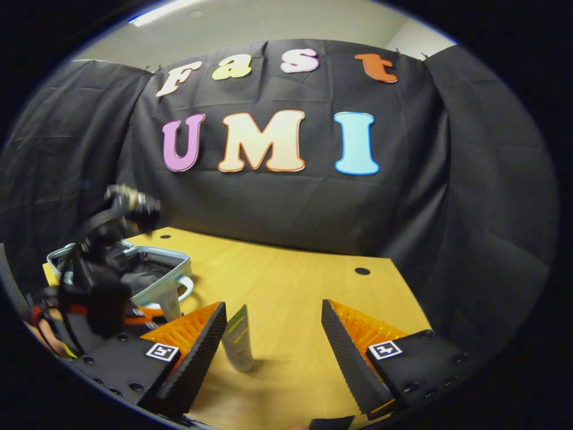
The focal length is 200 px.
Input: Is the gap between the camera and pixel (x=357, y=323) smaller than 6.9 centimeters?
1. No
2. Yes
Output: 1.
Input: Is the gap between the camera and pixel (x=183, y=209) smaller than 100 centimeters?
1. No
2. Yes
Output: 2.
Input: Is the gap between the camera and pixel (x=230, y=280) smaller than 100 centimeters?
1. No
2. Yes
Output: 2.
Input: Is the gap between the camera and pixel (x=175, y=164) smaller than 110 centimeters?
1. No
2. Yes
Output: 2.
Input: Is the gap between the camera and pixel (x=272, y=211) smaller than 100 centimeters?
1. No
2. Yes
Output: 2.
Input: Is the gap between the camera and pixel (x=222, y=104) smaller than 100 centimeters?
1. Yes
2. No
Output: 1.
